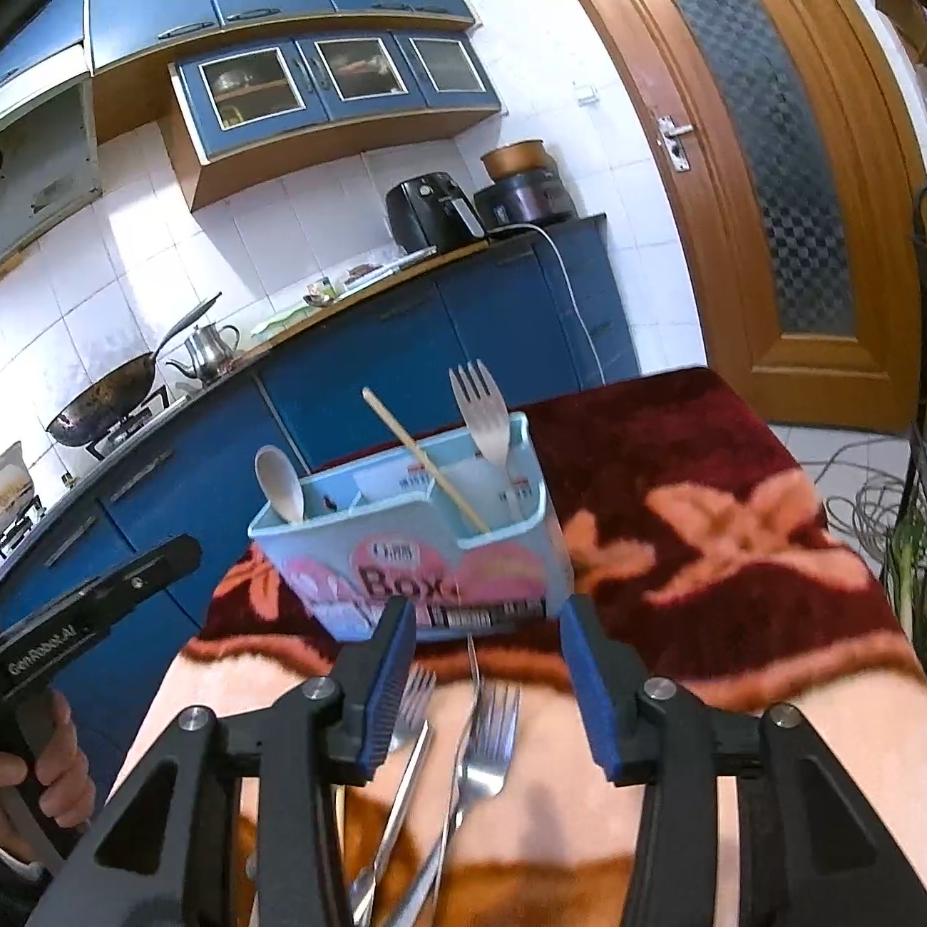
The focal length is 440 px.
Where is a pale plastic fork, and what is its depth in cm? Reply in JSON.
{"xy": [482, 403], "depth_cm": 24.7}
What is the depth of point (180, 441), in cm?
63.7
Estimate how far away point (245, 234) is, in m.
1.00
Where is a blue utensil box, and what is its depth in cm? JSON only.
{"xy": [379, 533], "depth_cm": 22.9}
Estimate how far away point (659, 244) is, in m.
1.21
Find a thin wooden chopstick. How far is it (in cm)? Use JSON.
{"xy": [395, 426], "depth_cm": 26.4}
